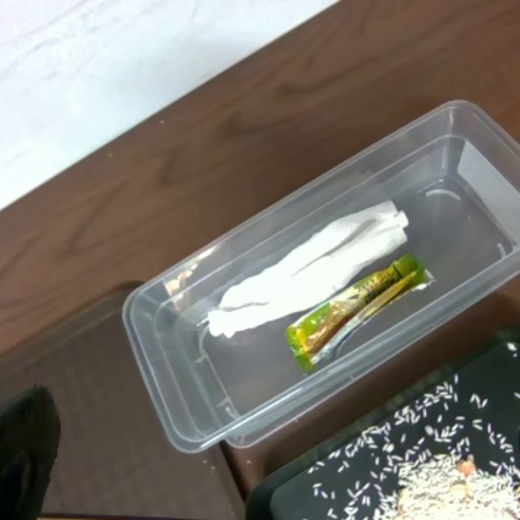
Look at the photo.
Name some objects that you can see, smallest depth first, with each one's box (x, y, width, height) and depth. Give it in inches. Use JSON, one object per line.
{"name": "green snack packet", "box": [286, 254, 139, 117], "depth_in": 15.8}
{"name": "white cloth", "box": [208, 202, 201, 135], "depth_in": 16.3}

